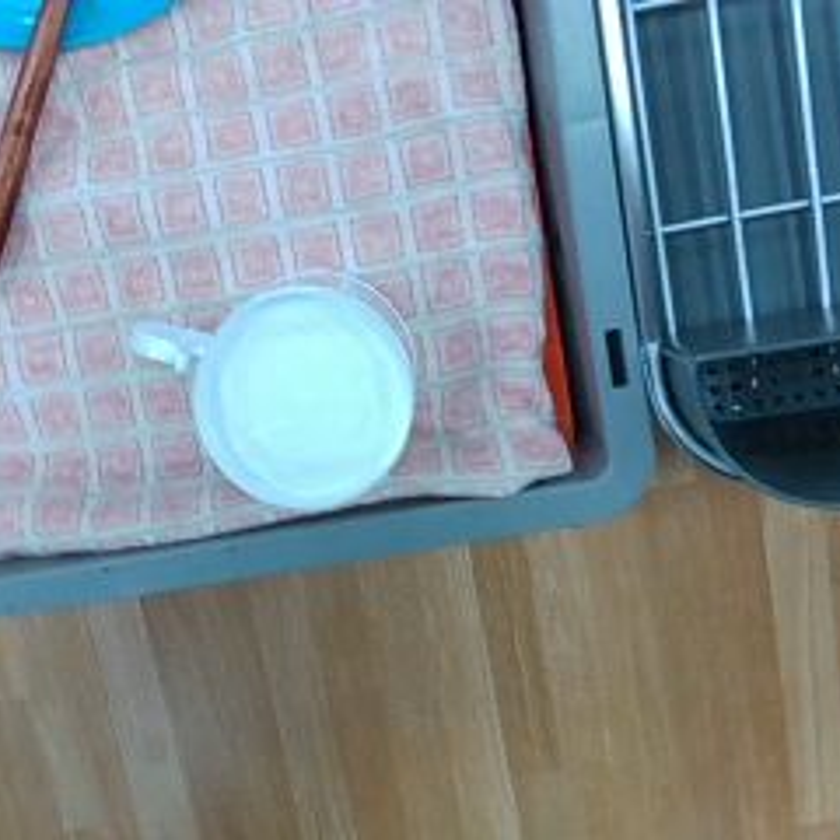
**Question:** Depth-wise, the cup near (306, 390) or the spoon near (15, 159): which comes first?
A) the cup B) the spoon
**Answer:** A) the cup

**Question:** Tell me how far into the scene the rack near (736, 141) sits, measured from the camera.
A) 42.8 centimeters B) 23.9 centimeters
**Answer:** A) 42.8 centimeters

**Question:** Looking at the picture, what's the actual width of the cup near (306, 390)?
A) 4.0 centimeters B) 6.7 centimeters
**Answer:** B) 6.7 centimeters

